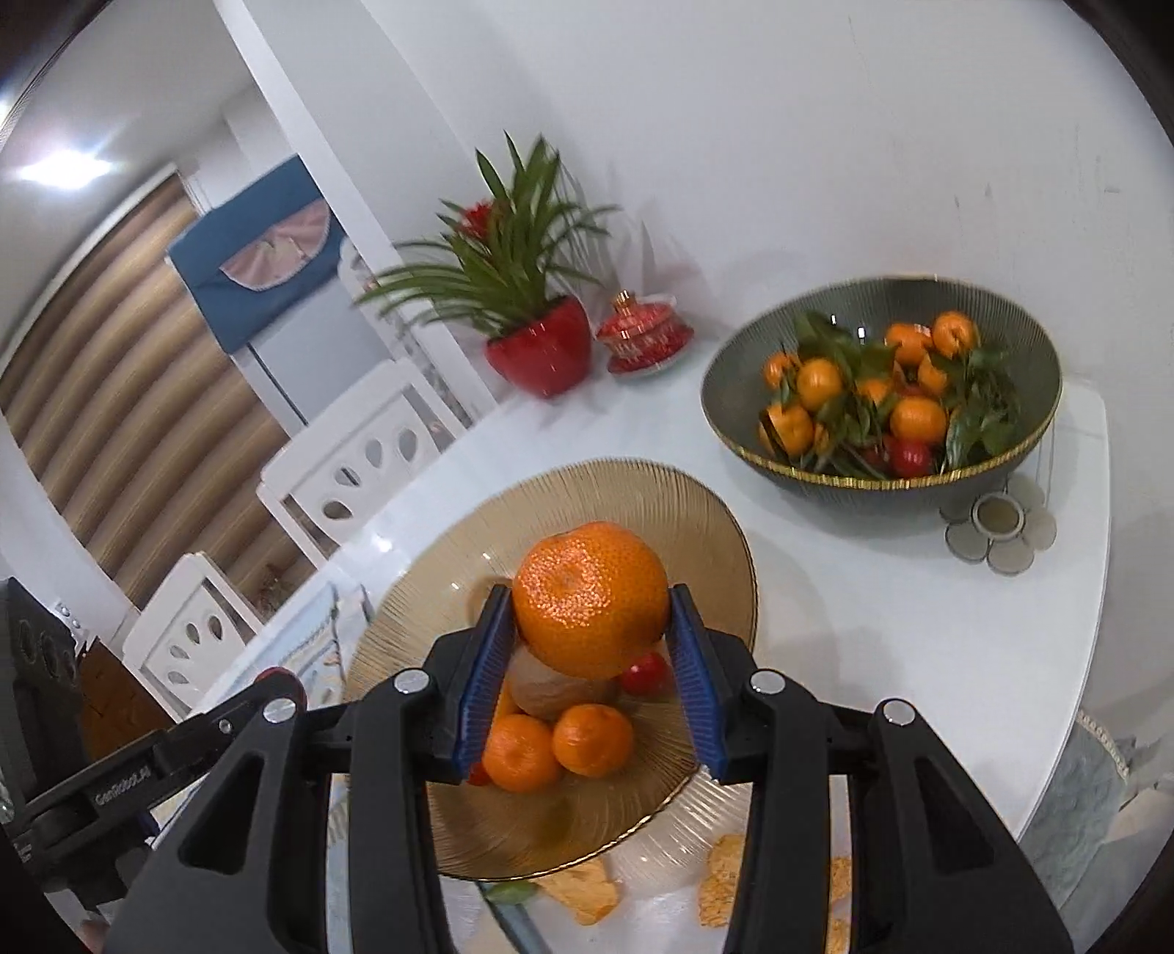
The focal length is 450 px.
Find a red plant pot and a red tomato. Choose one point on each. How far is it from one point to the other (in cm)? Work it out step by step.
Red plant pot: pixel (544, 359), depth ≈ 59.5 cm
Red tomato: pixel (650, 677), depth ≈ 23.1 cm
Gap across the image ≈ 29.0 cm
Depth gap = 59.5 − 23.1 = 36.4 cm
Distance = √(gap across the image² + depth gap²) = √(29.0² + 36.4²) = 46.5 cm
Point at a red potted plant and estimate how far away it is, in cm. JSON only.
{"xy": [503, 269], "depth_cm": 53.0}
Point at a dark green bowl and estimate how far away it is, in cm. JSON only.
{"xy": [735, 392], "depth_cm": 33.9}
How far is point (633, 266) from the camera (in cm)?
56.6
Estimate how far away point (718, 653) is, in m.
0.088
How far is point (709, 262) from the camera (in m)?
0.471
